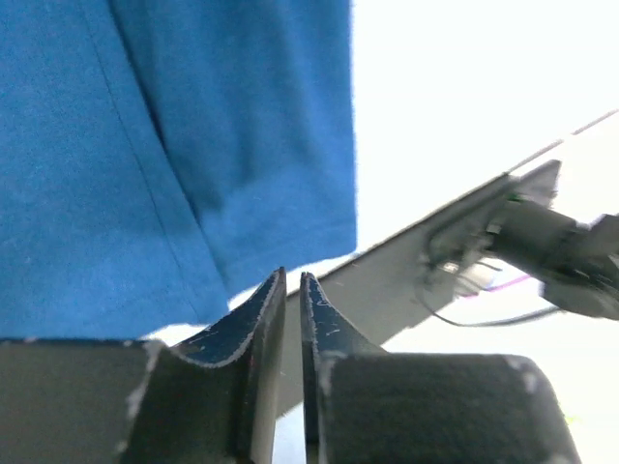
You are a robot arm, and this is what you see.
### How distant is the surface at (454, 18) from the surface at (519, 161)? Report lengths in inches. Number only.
7.0

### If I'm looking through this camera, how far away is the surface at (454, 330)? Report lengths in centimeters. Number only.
44.0

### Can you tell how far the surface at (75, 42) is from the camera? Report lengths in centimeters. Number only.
13.3

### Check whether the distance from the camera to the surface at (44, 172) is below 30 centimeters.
Yep

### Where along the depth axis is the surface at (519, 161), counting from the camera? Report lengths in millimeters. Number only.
354

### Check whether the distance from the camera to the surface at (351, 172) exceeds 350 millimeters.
Nope

